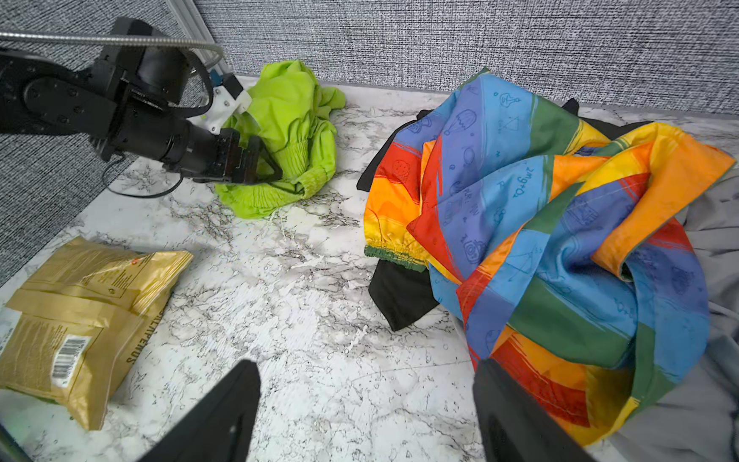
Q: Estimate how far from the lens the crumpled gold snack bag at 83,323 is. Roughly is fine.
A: roughly 32 cm
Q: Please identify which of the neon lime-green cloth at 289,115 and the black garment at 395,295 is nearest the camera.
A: the black garment
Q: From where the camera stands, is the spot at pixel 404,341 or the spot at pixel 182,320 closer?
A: the spot at pixel 404,341
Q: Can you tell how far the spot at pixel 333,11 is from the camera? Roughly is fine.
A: roughly 56 cm
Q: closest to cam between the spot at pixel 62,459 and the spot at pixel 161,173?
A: the spot at pixel 62,459
